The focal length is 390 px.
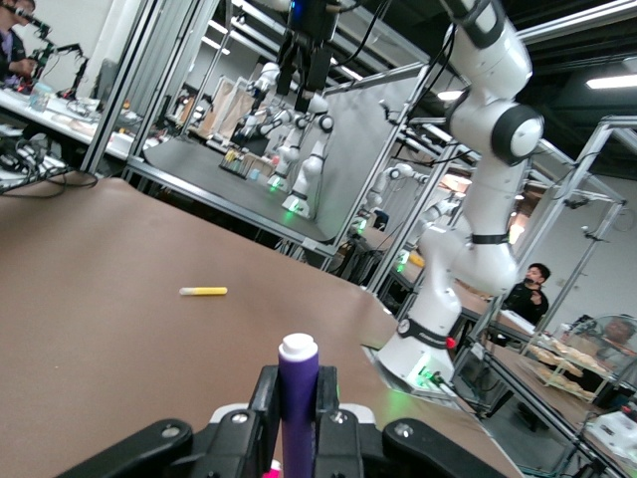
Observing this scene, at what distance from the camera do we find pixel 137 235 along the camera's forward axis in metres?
1.014

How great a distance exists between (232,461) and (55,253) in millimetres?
812

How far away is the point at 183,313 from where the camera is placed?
2.501ft

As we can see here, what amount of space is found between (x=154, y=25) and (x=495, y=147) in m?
1.100

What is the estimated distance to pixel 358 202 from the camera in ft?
7.445

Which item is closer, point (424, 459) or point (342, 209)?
point (424, 459)

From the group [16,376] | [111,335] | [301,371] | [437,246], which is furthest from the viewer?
[437,246]

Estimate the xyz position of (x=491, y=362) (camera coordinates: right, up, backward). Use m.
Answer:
(0.750, -0.529, -1.697)

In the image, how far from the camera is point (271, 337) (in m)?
0.852

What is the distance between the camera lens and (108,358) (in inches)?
21.51

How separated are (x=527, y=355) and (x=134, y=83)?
1972 mm

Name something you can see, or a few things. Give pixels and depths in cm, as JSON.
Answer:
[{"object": "purple pen", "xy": [299, 393], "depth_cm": 14.6}]

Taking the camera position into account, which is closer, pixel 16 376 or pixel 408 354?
pixel 16 376

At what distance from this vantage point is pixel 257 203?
236.1cm

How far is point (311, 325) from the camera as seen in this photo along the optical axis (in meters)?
1.025

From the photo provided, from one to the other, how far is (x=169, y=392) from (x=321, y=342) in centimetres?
46.8

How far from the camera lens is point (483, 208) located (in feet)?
2.673

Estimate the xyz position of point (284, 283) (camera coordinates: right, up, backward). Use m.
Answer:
(-0.120, -0.128, -1.240)
